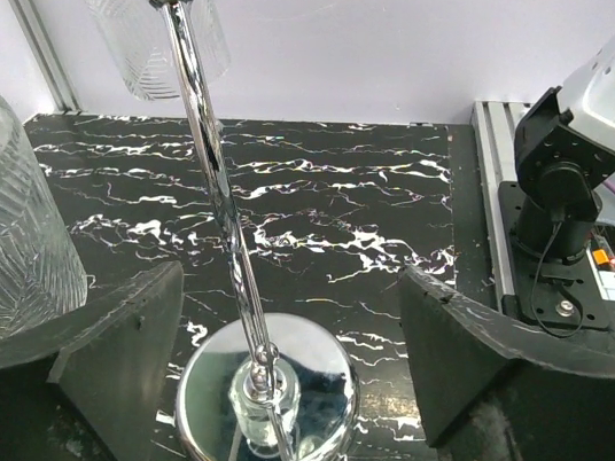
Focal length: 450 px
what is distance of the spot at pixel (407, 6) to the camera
About 24.5in.
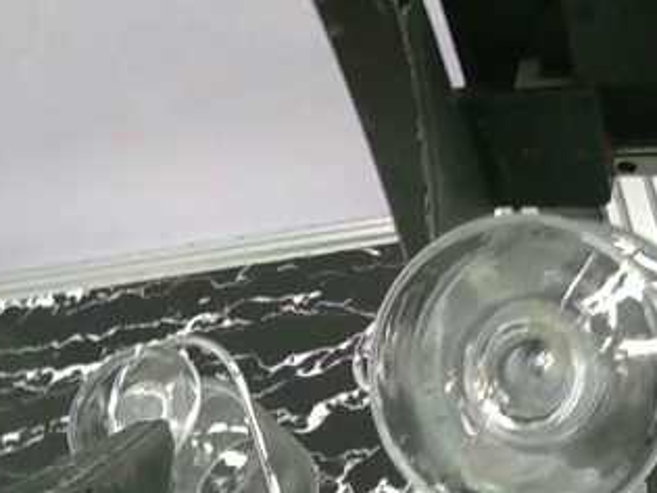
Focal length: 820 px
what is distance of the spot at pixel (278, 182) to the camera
About 33.3in.
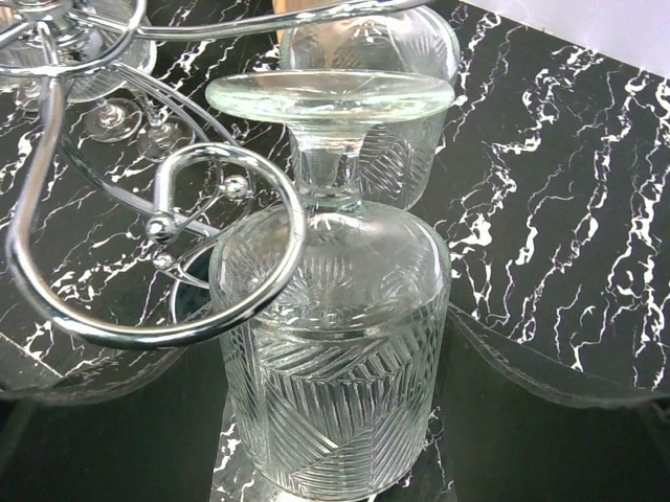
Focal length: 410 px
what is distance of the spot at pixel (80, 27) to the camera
About 5.0in.
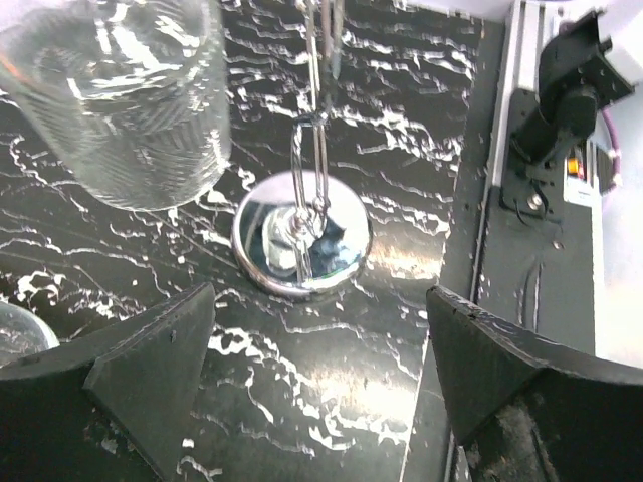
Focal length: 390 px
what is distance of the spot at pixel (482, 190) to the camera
About 18.8in.
